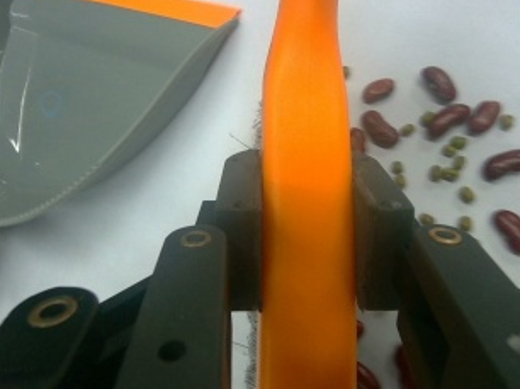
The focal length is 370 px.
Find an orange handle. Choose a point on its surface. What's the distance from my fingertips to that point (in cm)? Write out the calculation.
Where the fingertips would meet: at (300, 206), depth ≈ 11.2 cm
Orange handle: at (308, 340), depth ≈ 8.0 cm
Forward = object depth - fingertip depth = 8.0 - 11.2 = -3.2 cm
Right of the fingertips ≈ -0.1 cm
Down from the fingertips ≈ 2.7 cm
Total distance = √(forward² + right² + down²) = √((-3.2)² + (-0.1)² + 2.7²) = 4.2 cm
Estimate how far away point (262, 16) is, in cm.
18.1
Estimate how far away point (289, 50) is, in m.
0.080
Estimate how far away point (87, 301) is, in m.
0.060
